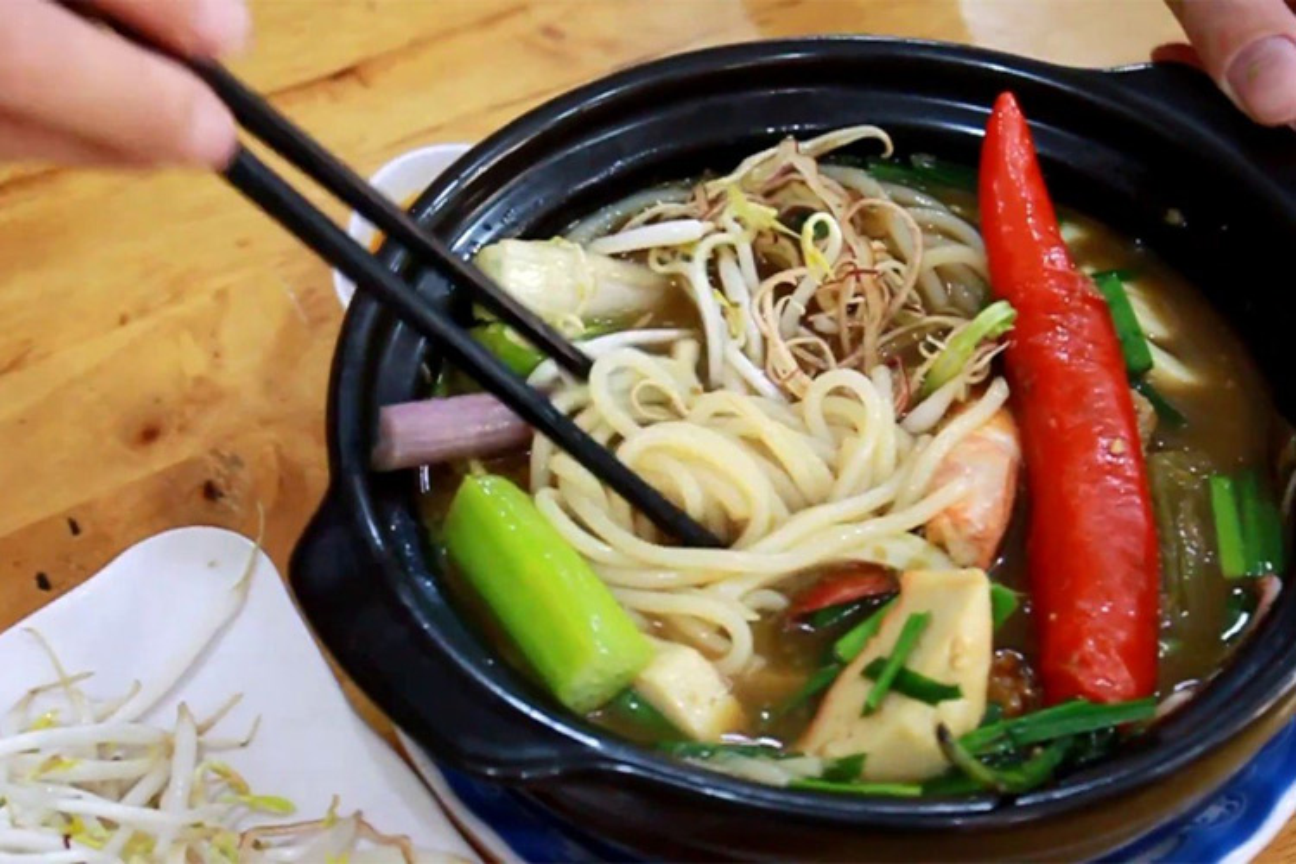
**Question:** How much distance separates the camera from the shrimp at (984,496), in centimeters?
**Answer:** 42.1 centimeters

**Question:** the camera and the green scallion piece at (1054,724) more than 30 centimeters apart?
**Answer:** Yes

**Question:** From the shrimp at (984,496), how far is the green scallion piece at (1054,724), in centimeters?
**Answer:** 5.7 centimeters

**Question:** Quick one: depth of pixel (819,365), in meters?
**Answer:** 0.456 meters

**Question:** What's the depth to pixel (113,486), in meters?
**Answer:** 0.494 meters

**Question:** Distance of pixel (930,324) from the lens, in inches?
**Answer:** 18.1 inches

